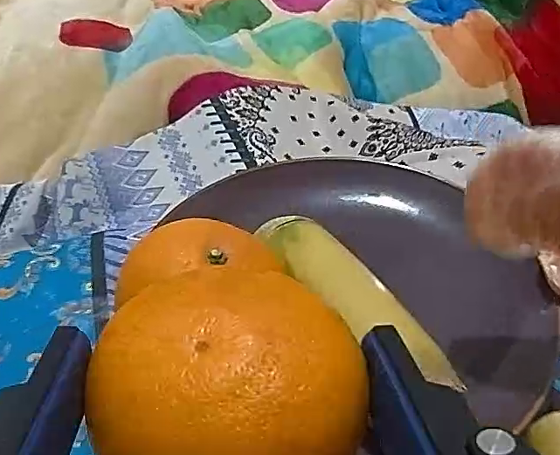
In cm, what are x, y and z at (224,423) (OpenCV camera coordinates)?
(-1.0, 3.5, 9.2)

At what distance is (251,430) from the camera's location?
0.303 ft

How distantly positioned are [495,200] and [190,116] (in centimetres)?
30.4

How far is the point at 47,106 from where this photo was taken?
0.454 m

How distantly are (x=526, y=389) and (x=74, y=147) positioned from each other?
1.266 feet

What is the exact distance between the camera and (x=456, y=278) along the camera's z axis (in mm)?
252

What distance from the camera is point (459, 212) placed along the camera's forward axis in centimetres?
27.7

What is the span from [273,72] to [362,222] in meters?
0.276

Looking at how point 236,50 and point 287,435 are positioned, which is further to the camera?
point 236,50

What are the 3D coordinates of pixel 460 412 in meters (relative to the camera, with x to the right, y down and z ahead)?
(0.032, 0.033, 0.088)

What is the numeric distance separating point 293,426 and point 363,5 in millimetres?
629

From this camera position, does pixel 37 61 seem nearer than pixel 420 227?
No

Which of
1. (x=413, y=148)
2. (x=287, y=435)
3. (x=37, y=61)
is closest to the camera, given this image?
(x=287, y=435)

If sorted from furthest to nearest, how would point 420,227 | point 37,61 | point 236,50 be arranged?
point 236,50, point 37,61, point 420,227

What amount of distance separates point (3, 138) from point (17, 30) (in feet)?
0.642

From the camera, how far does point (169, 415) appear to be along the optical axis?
93 millimetres

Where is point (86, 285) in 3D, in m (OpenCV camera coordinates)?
(-0.095, 0.029, 0.254)

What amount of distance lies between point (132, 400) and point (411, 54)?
0.549 meters

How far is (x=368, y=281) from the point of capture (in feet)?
0.688

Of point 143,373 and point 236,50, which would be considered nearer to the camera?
point 143,373

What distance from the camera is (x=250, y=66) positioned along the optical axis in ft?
1.684

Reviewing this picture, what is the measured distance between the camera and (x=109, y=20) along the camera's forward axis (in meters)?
0.605

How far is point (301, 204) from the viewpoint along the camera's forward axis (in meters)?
0.292
